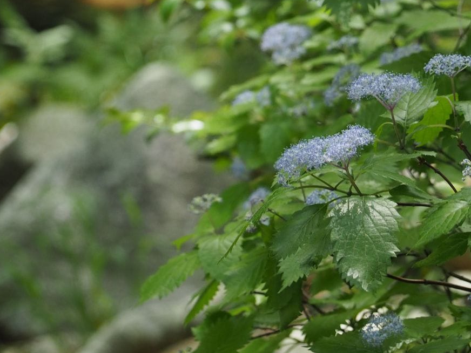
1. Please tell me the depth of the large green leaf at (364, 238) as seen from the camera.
Roughly 0.721 meters
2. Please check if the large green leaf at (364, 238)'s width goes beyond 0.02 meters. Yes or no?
Yes
